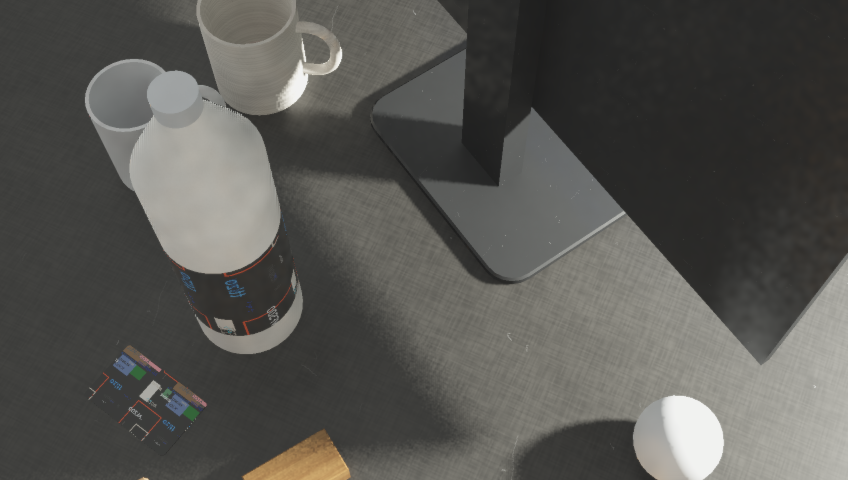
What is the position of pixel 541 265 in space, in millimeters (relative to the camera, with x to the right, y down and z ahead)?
(98, 21, 925)

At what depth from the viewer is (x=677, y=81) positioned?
67.3cm

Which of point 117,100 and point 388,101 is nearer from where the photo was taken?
point 117,100

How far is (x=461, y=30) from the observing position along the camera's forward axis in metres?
1.047

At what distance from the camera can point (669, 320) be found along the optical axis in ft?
2.994

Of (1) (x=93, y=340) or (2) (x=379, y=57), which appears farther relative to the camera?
(2) (x=379, y=57)

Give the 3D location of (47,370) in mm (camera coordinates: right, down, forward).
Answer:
(-305, 106, 895)

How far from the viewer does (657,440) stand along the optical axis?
807 mm

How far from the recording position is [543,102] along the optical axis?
2.798 feet

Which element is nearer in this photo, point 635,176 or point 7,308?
point 635,176

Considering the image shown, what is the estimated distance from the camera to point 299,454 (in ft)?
2.750

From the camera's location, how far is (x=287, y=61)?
0.956 meters

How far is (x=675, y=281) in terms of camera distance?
0.928 meters

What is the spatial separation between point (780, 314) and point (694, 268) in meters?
0.084

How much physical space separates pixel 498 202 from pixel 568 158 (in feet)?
0.252

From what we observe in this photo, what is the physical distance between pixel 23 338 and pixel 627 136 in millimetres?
514

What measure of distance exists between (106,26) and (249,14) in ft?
0.497
